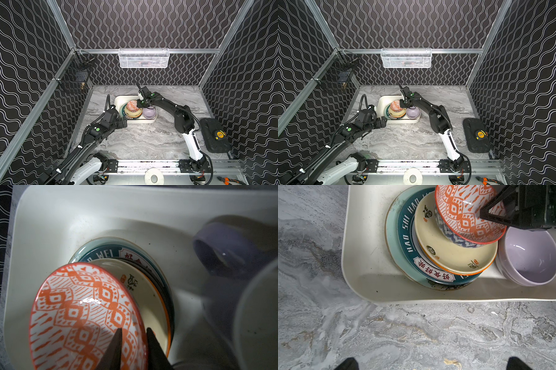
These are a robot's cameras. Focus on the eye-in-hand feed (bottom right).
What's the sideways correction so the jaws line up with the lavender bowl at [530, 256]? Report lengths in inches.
7.9 inches to the right
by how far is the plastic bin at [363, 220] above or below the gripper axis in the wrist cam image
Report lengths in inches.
2.0 inches up
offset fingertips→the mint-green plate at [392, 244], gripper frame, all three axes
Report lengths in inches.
2.6 inches to the left, 0.8 inches up and 7.6 inches forward
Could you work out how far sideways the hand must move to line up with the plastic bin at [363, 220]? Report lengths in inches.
4.7 inches to the left
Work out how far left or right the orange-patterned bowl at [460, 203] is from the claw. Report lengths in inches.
2.0 inches to the right
